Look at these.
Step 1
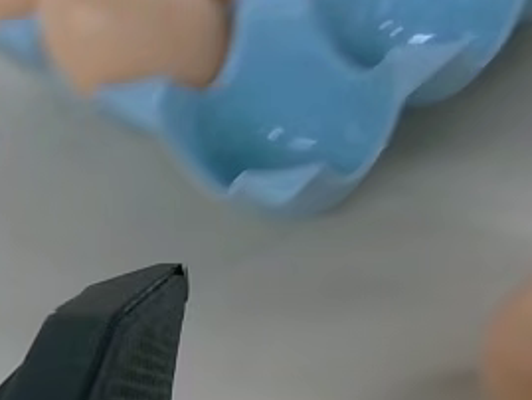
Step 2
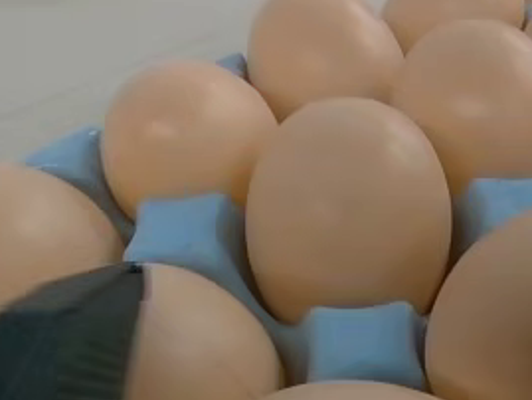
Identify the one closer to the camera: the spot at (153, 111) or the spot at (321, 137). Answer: The spot at (321, 137)
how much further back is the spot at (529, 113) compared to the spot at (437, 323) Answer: ~4.7 centimeters
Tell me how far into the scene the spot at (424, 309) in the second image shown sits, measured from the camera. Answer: ~14.3 centimeters
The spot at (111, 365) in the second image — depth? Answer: ~8.8 centimeters
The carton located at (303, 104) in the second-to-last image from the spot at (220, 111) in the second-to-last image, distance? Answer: ~2.0 centimeters
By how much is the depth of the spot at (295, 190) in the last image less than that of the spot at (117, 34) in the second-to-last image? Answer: 4.6 centimeters
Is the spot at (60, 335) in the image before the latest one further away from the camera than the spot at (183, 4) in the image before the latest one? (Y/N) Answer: N
